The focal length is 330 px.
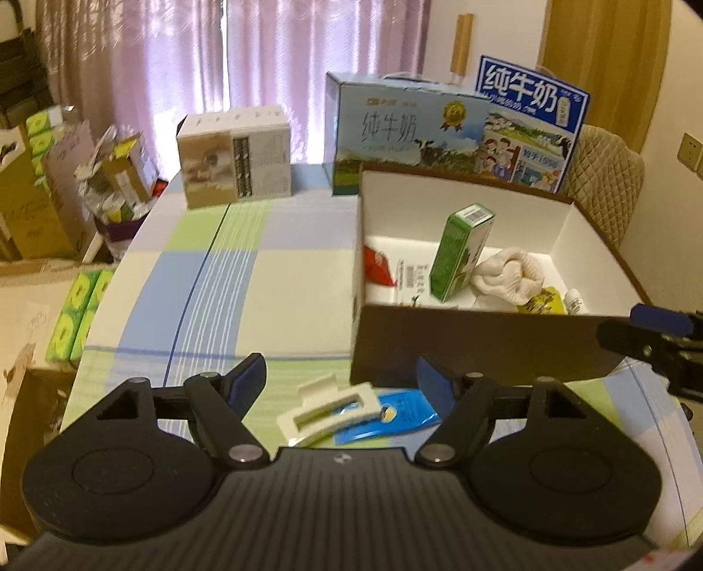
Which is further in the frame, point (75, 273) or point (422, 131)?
point (75, 273)

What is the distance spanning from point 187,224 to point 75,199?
745 mm

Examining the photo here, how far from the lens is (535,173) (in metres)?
0.560

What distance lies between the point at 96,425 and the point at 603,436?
12.1 cm

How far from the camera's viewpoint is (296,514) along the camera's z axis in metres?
0.044

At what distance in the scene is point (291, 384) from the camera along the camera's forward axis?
1.003 ft

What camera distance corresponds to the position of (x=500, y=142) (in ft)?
1.836

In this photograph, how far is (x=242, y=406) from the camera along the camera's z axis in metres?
0.112

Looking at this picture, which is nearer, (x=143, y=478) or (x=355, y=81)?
(x=143, y=478)

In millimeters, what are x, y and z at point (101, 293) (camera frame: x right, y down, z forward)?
(-539, 30, 587)

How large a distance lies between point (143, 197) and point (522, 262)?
1.038 meters

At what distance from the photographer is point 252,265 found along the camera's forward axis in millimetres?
422

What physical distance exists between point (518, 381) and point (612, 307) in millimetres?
179

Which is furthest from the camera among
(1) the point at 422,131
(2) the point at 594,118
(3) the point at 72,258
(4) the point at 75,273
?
(3) the point at 72,258

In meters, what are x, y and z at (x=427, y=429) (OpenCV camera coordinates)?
(0.078, 0.139, 0.277)

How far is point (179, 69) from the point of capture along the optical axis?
107.5 centimetres

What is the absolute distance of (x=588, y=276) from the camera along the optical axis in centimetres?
37.6

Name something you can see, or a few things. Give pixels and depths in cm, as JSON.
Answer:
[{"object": "white-and-tan printed carton", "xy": [235, 158], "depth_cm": 46.7}, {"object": "white plastic clip", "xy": [330, 406], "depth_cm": 26.6}, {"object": "flat blue sachet", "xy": [391, 415], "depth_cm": 28.0}]
